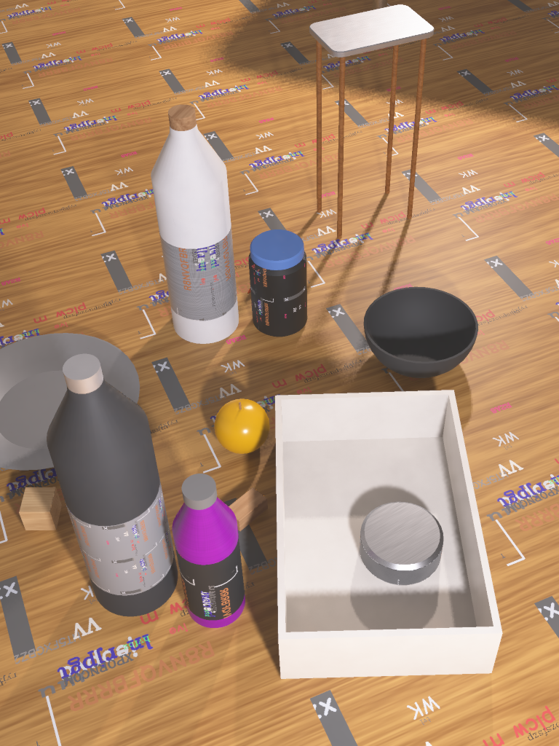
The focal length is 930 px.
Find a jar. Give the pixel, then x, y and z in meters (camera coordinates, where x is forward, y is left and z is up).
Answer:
(278, 283), at (1.151, 0.001, 0.111)

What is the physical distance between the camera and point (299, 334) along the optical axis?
4.019 ft

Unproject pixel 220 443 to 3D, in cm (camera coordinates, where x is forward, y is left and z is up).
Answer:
(106.7, 6.7, -8.0)

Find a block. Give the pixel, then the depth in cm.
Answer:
(249, 508), 100.6 cm

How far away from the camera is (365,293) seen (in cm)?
128.0

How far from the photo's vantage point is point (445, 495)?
103.0 centimetres

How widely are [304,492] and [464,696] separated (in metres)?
0.279

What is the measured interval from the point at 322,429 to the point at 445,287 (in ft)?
1.074

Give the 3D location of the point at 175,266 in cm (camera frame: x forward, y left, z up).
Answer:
(113.6, 12.6, 13.0)

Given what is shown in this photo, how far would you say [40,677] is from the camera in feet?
2.940

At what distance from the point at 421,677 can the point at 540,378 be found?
1.425ft

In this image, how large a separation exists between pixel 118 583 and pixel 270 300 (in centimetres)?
42.7

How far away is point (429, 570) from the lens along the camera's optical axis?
942 mm

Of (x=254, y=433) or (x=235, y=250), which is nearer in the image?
(x=254, y=433)

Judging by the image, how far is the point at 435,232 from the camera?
1.372 metres

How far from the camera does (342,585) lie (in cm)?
95.4

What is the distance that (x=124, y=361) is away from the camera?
3.829 ft

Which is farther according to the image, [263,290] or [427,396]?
[263,290]
